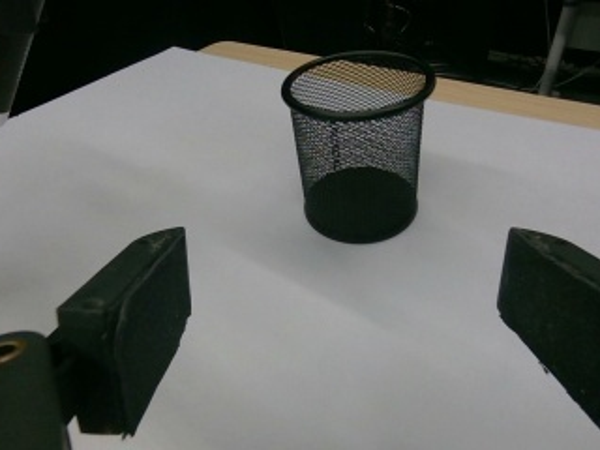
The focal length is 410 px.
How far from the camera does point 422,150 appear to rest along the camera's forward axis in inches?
13.66

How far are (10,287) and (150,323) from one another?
0.896ft

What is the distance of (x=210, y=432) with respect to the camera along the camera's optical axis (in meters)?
0.20

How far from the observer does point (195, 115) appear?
447 millimetres

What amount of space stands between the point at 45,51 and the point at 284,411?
1.31m

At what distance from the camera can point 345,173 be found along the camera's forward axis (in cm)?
23.9

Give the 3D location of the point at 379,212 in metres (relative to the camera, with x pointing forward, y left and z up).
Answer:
(0.261, -0.051, 0.008)

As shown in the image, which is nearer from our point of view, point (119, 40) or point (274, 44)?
point (119, 40)

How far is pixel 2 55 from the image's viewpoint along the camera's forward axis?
0.634ft

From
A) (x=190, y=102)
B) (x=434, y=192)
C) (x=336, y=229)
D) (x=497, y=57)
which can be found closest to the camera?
(x=336, y=229)

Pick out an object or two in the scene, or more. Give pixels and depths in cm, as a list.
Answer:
- cup (359, 149): 22.5 cm

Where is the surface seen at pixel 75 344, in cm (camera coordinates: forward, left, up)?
(6.3, 3.4, -1.8)

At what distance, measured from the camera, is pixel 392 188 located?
0.25m

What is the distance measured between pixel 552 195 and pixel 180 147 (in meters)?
0.32

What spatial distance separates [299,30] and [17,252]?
5.049ft

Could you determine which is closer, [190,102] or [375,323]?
[375,323]

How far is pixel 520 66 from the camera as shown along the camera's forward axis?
181.7 centimetres

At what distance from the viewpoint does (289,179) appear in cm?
34.1
